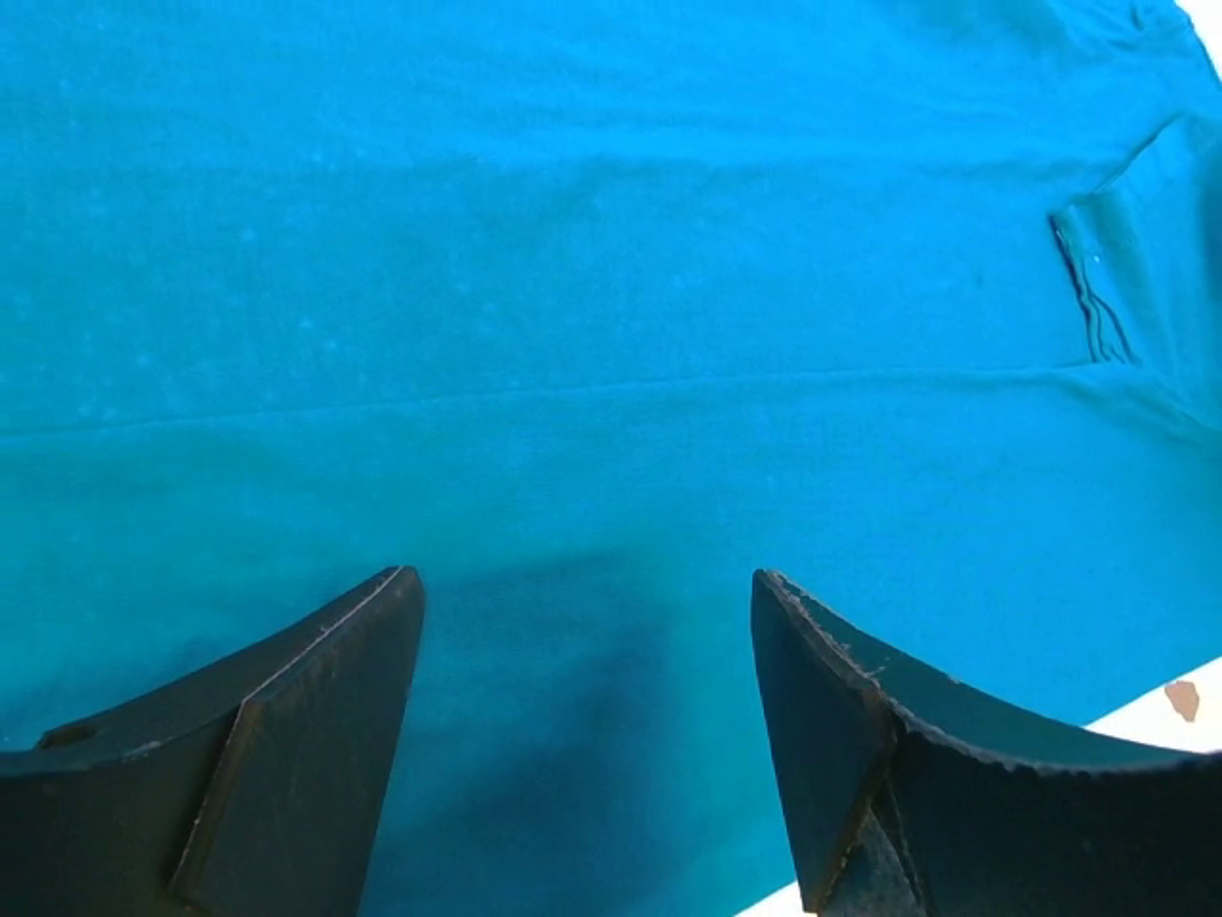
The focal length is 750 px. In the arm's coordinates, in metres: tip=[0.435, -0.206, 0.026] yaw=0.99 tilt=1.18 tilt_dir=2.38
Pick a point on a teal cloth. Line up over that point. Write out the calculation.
Teal cloth: at (592, 310)
Where the gripper would land: (552, 597)
Offset right in the picture ≈ 0.008 m
Offset up in the picture ≈ 0.072 m
Picture right, in the arm's axes = (cos(yaw), sin(yaw)) = (cos(0.99), sin(0.99)) = (0.549, 0.836)
Picture up, in the arm's axes = (-sin(yaw), cos(yaw)) = (-0.836, 0.549)
Move = offset right × picture right + offset up × picture up = 0.008 × (0.549, 0.836) + 0.072 × (-0.836, 0.549) = (-0.056, 0.046) m
Goal = tip + move = (0.435, -0.206) + (-0.056, 0.046) = (0.379, -0.160) m
Distance to move = √((-0.056)² + 0.046²) = 0.072 m
Lined up to begin with (within 0.02 m)? 0.072 ≥ 0.02, so no
